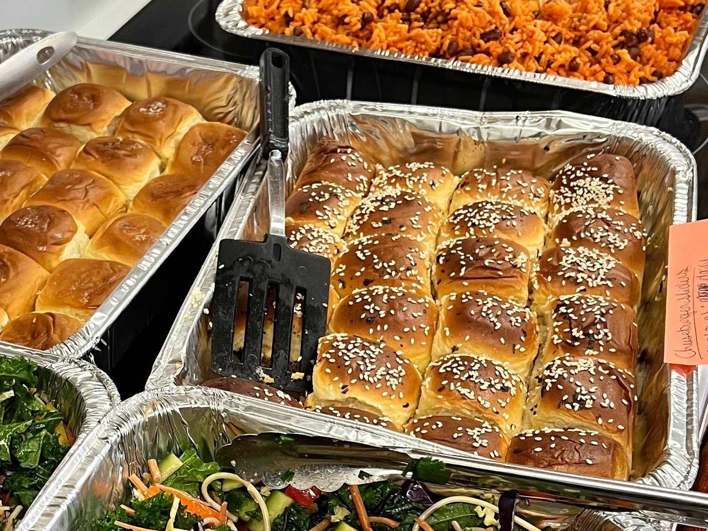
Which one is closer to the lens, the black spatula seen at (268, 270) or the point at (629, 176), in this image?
The black spatula seen at (268, 270).
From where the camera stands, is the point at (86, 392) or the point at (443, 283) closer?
The point at (86, 392).
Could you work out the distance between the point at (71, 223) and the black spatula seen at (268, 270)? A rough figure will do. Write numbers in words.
One hundred sixty-seven millimetres.
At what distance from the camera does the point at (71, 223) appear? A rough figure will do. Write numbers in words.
One thousand six millimetres.
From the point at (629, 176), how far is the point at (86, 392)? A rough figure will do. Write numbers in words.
Four hundred forty-eight millimetres.
